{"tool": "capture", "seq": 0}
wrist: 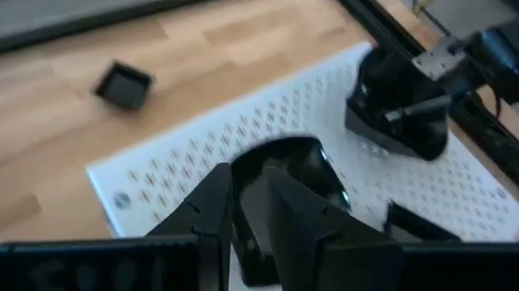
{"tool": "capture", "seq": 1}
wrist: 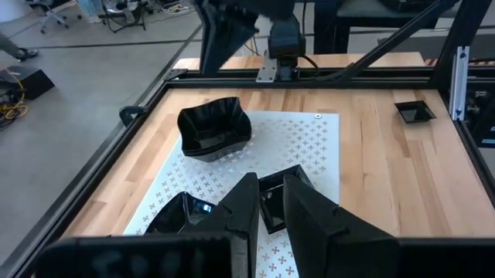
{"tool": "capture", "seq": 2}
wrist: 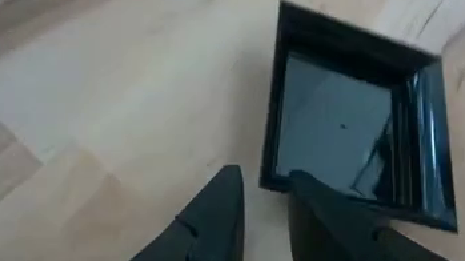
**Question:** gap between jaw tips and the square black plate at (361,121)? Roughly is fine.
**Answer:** 5 cm

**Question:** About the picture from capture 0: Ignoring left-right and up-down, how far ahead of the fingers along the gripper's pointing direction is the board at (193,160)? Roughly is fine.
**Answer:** 10 cm

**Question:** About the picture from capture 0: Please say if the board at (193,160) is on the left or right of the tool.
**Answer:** left

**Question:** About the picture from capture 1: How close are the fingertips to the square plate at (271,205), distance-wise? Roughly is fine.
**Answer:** 16 cm

